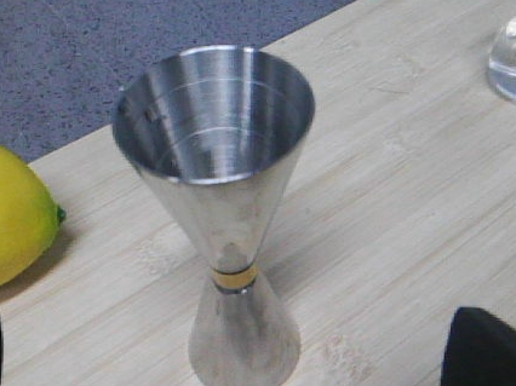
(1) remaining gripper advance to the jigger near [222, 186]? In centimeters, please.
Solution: 1.8 cm
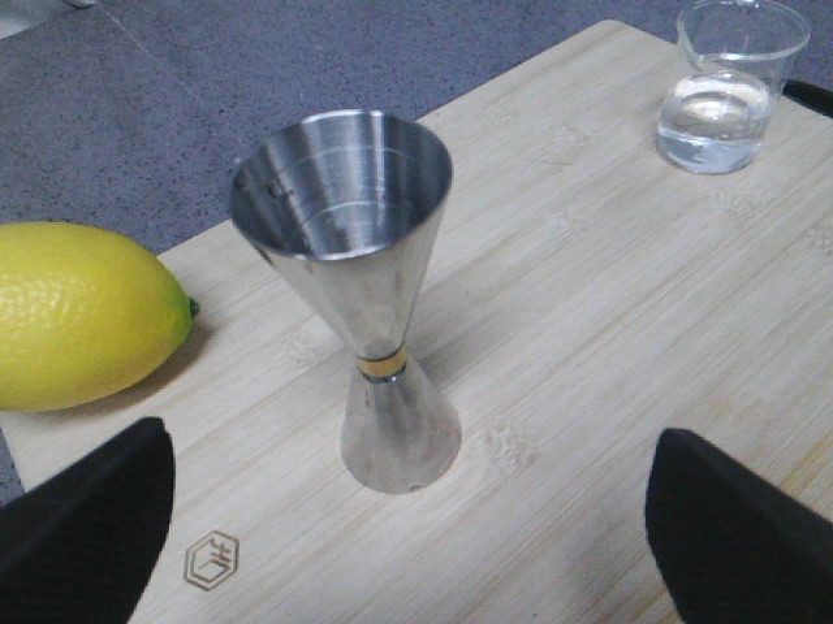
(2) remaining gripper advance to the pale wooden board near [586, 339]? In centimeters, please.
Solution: 11.9 cm
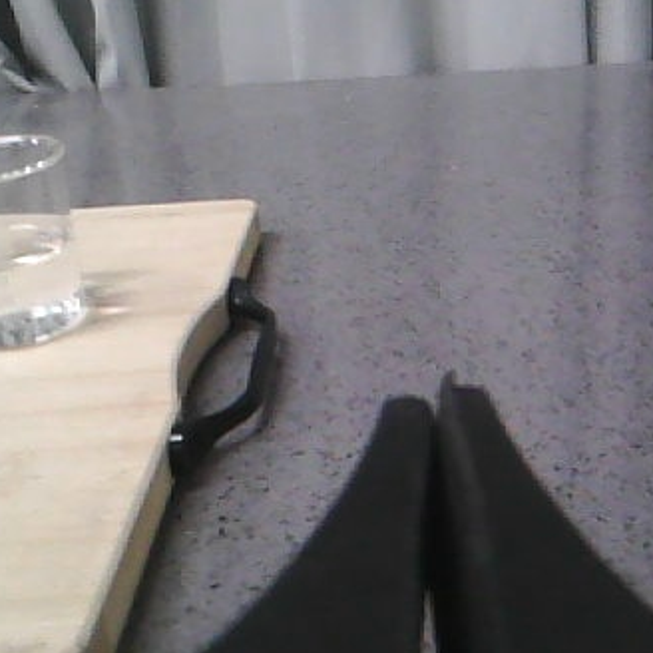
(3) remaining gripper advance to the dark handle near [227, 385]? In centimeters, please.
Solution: 19.3 cm
